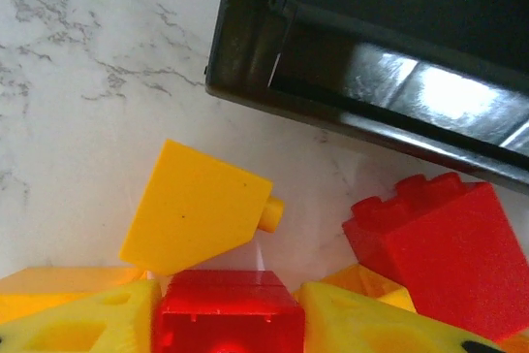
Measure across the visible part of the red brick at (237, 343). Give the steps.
Physical size: about 3.1 cm
Edge pixels: (154, 343), (302, 343)
Size in pixels = 302 - 154 = 148 px
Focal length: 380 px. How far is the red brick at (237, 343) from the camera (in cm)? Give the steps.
Depth = focal length * physical size / size in pixels = 380 * 3.1 / 148 = 8.0 cm
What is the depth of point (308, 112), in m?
0.096
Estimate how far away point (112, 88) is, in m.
0.123
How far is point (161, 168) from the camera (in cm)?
9.2
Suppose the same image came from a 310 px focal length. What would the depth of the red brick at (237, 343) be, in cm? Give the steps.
Depth = focal length * physical size / size in pixels = 310 * 3.1 / 148 = 6.5 cm
